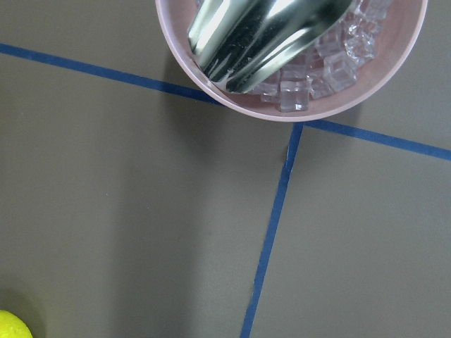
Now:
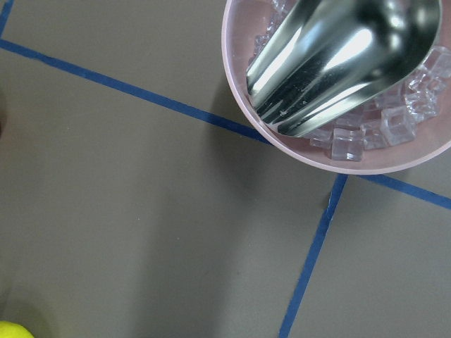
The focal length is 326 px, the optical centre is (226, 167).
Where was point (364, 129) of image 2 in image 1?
[310, 80]
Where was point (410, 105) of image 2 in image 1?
[350, 50]
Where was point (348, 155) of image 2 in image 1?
[296, 106]
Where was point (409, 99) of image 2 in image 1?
[348, 45]
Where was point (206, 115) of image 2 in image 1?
[160, 84]
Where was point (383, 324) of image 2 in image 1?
[349, 262]
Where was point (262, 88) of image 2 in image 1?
[205, 47]
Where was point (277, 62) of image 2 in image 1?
[217, 20]
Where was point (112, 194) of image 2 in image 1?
[77, 173]
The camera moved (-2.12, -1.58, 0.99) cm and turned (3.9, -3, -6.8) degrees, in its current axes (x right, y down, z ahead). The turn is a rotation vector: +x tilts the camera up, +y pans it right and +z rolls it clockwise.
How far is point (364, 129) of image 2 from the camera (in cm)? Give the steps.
In image 1: (310, 80)
Lens distortion: small
With the camera's turn undone = (310, 80) rotated by (-3.9, 3, 6.8) degrees = (336, 114)
Shift in x = 336 - 364 = -28 px
Pixels from centre = 336 - 226 = 110 px
Depth = (focal length * move right - pixels from centre * move ahead) / shift = (326 * (-2.12) - 110 * 0.99) / (-28) = (-691.12 - 108.9) / (-28) = -800.02 / (-28) = 28.6 cm
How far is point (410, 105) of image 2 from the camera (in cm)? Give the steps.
In image 1: (350, 50)
Lens distortion: small
With the camera's turn undone = (350, 50) rotated by (-3.9, 3, 6.8) degrees = (379, 89)
Shift in x = 379 - 410 = -31 px
Pixels from centre = 379 - 226 = 153 px
Depth = (focal length * move right - pixels from centre * move ahead) / shift = (326 * (-2.12) - 153 * 0.99) / (-31) = (-691.12 - 151.47) / (-31) = -842.59 / (-31) = 27.2 cm
